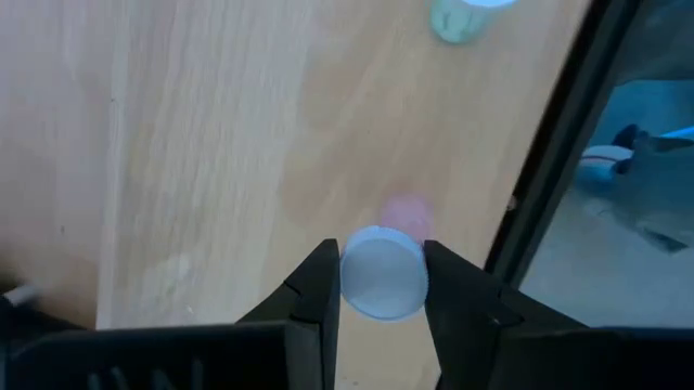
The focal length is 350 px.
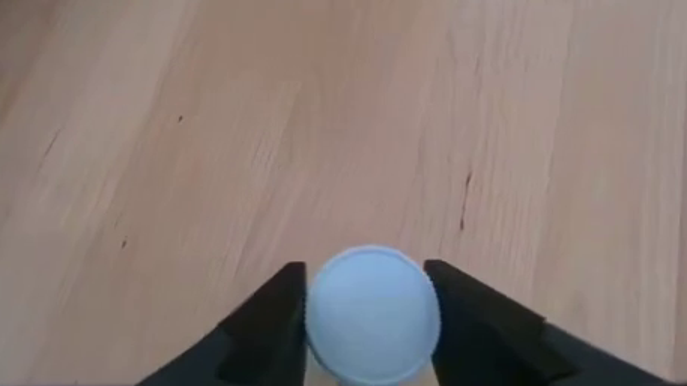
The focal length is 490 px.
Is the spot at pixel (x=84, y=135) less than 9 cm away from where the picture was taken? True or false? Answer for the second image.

False.

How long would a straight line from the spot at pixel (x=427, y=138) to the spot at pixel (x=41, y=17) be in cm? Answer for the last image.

15.1 cm.

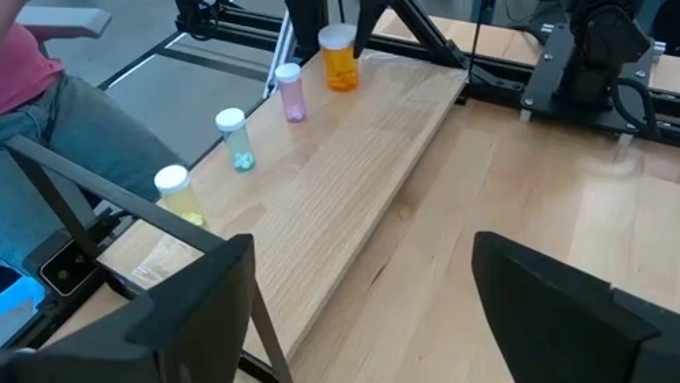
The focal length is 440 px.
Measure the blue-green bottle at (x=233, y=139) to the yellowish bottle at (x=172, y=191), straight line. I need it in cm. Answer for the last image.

8.5 cm.

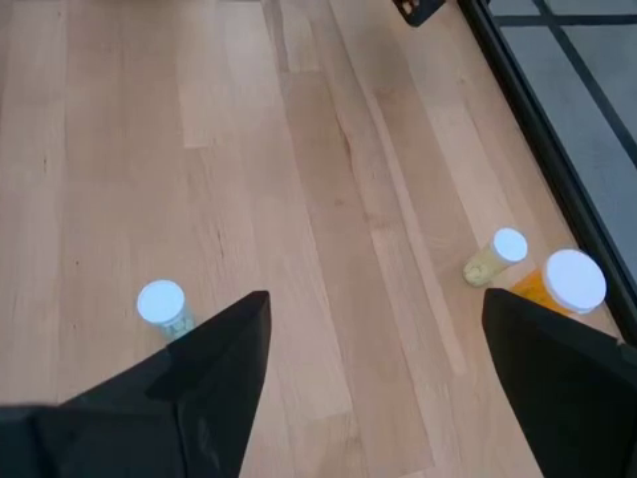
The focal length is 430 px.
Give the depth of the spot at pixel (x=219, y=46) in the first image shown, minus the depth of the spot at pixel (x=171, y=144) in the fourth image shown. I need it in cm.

-22.1 cm.

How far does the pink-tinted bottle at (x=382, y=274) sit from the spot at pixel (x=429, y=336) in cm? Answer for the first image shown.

10.3 cm.

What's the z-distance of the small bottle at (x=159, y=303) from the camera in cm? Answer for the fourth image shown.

25.9 cm.

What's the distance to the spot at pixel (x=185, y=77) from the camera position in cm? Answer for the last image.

41.5 cm.

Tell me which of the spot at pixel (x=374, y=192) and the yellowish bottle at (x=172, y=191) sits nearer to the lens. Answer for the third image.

The yellowish bottle at (x=172, y=191).

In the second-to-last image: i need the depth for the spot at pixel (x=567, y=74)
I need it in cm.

49.7 cm.

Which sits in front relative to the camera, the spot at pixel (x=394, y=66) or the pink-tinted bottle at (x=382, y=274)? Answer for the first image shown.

The pink-tinted bottle at (x=382, y=274).

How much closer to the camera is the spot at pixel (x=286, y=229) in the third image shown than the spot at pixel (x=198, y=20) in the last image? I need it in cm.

6.1 cm.

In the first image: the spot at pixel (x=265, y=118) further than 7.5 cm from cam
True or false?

True.

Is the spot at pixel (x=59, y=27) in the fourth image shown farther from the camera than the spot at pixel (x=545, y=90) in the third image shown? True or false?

False.

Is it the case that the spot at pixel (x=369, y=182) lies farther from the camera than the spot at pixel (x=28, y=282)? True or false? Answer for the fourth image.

True.

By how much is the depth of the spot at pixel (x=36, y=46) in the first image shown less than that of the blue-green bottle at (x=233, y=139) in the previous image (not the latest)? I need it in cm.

19.5 cm.

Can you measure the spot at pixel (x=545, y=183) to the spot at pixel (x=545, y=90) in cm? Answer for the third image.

13.4 cm.

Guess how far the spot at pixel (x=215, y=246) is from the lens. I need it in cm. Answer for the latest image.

34.5 cm.

